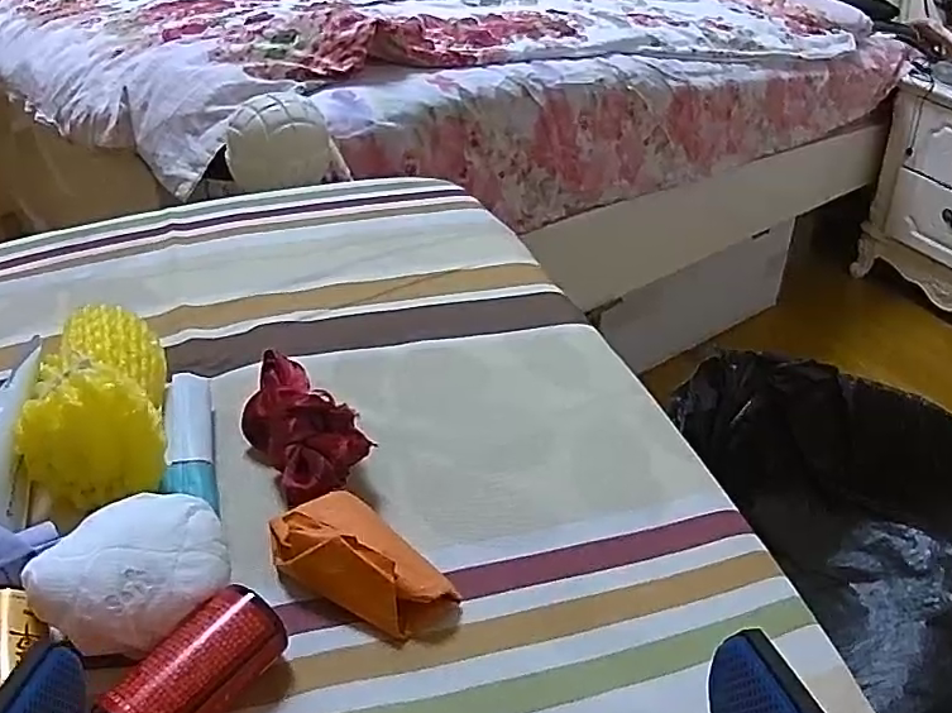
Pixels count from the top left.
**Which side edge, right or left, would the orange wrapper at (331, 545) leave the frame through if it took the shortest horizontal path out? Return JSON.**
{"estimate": "left"}

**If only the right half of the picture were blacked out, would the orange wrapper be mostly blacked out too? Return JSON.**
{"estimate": "no"}

